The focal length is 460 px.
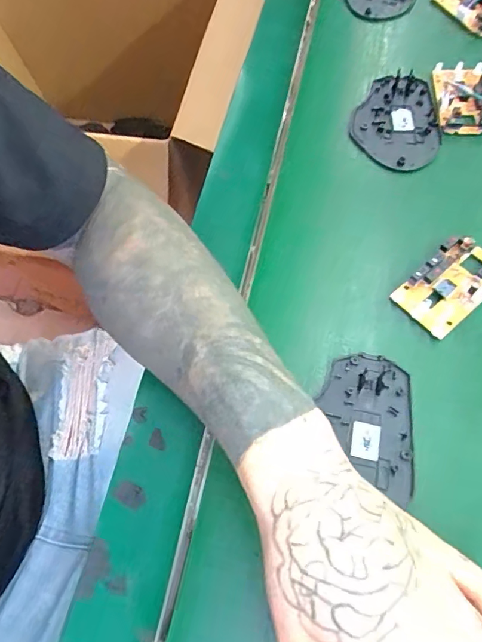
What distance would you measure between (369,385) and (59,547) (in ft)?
1.032

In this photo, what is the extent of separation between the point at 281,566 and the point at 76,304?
980 millimetres

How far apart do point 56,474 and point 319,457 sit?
0.303m

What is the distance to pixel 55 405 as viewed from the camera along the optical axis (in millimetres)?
454

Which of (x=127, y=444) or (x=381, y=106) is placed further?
(x=381, y=106)

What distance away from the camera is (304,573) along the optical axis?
0.669ft

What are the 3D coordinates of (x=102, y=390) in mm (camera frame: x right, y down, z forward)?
(-141, 71, 470)

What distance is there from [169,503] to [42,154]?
0.693 feet

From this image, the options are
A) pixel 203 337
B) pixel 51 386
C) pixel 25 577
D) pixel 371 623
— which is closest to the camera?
pixel 371 623

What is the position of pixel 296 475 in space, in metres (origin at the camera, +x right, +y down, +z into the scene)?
(0.026, 0.072, 0.218)

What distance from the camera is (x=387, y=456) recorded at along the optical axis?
28.4 centimetres

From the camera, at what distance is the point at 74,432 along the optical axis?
450 mm

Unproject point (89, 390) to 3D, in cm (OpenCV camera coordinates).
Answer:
(-15.4, 7.1, 46.8)

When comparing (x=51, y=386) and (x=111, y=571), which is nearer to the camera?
(x=111, y=571)

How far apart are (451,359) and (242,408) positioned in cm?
16.0

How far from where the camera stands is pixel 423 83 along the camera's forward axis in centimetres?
41.8

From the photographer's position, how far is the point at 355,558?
0.665 feet

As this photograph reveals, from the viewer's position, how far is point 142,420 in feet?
0.977

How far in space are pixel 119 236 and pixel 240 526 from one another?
0.602 feet

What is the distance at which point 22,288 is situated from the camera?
121.3 centimetres

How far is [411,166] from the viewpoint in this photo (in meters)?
0.378

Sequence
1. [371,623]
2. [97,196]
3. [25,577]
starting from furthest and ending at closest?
1. [25,577]
2. [97,196]
3. [371,623]

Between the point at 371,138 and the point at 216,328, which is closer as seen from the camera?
the point at 216,328
